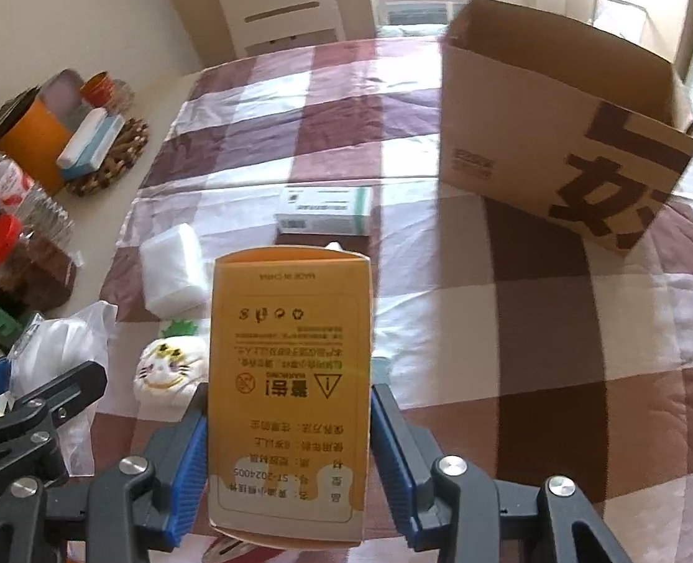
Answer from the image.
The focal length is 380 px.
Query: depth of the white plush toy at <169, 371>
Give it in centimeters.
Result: 29.4 cm
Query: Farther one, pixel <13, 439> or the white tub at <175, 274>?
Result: The white tub at <175, 274>
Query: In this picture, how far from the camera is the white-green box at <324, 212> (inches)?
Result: 14.0 in
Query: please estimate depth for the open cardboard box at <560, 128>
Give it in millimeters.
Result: 250 mm
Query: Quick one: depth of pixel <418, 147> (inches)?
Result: 16.7 in
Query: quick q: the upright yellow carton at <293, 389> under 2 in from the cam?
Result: Nope
